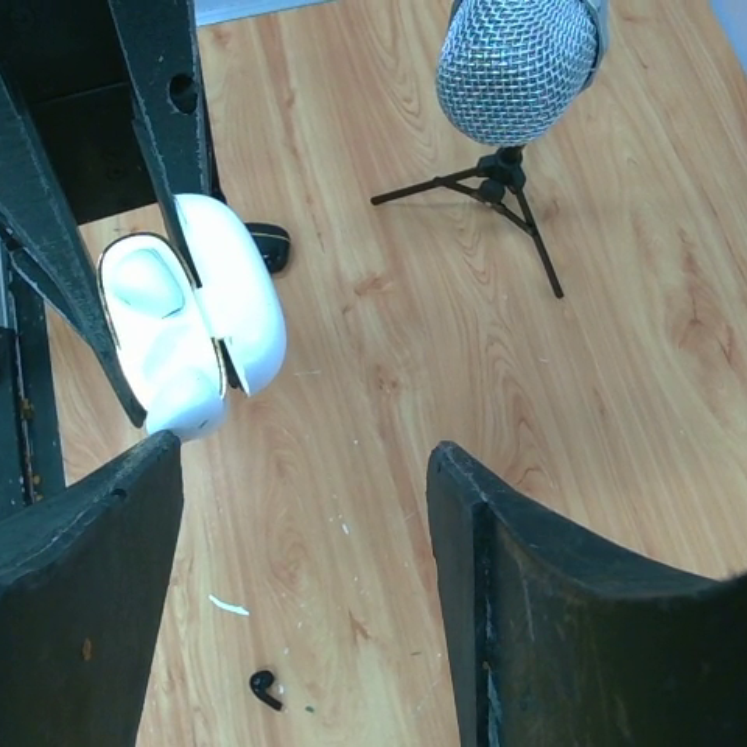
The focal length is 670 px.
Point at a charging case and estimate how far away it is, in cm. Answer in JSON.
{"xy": [192, 333], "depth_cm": 16.1}
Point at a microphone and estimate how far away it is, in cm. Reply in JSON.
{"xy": [526, 45], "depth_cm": 18.6}
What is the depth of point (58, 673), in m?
0.08
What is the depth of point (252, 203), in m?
0.62
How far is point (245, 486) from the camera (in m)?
0.54
